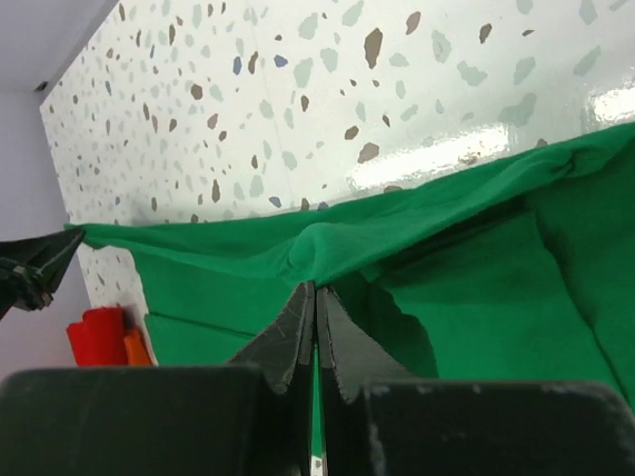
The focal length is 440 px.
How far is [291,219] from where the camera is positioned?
0.374 meters

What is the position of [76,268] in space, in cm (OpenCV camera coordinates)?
(-44.9, 5.7, 81.0)

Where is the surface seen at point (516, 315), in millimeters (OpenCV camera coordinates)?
(117, 45, 255)

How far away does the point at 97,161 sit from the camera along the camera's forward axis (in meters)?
0.648

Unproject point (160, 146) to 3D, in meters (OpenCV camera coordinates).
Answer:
(-0.184, -0.107, 0.511)

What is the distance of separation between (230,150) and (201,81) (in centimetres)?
7.8

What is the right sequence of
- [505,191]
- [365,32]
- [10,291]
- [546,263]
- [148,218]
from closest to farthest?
[505,191] → [546,263] → [365,32] → [10,291] → [148,218]

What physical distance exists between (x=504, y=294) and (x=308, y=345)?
20.0 centimetres

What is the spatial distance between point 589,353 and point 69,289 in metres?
0.828

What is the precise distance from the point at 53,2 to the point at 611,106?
2.003 feet

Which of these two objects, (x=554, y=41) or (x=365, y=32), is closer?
(x=554, y=41)

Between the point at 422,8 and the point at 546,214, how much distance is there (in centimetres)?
14.4

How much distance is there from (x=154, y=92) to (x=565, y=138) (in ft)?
1.415

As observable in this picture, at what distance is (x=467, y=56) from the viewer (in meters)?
0.252

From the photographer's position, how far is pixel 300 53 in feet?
1.108

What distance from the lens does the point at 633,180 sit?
0.208 metres

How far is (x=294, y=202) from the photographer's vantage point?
377mm

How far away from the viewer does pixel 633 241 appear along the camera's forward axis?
0.213 metres

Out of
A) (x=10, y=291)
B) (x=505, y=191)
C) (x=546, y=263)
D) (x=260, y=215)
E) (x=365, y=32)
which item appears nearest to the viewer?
(x=505, y=191)

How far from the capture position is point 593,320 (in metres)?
0.232

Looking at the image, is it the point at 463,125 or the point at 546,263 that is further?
the point at 463,125

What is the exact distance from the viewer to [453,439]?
3.0 centimetres

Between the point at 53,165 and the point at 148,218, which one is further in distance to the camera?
the point at 53,165
